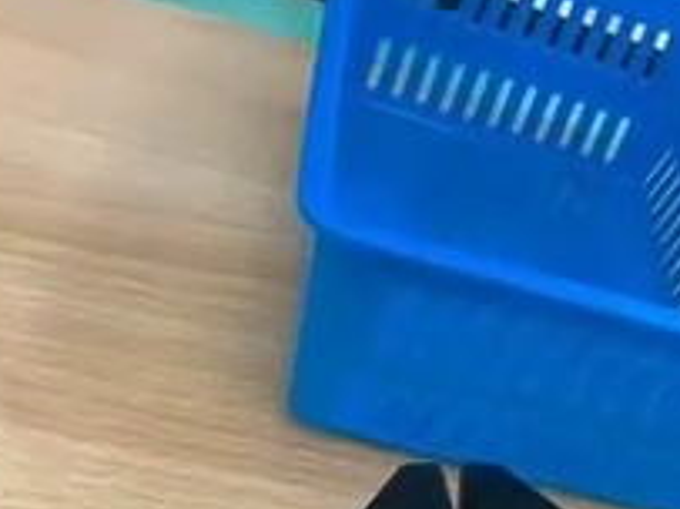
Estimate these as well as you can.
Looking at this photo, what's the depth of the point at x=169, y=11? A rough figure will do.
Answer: About 31 cm.
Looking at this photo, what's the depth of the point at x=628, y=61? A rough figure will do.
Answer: About 29 cm.
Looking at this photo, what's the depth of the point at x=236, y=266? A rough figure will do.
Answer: About 23 cm.
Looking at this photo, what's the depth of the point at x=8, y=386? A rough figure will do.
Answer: About 19 cm.
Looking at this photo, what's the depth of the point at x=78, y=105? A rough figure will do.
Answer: About 26 cm.
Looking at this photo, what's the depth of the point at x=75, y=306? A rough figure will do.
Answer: About 21 cm.
